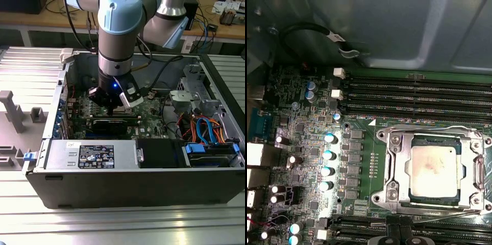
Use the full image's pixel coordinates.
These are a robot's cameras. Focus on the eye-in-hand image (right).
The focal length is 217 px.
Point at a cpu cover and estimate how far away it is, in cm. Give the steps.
Position in the image: (477, 170)
Edge pixels: (385, 169), (483, 171)
Size in the image = √((483 - 385)² + (171 - 169)²) = 98 px
Physical size ≈ 8.3 cm
Distance from the camera = focal length · physical size / size in the image = 217 · 8.3 / 98 = 18.4 cm
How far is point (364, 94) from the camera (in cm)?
20.0
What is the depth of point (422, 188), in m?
0.178
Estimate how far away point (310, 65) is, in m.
0.208
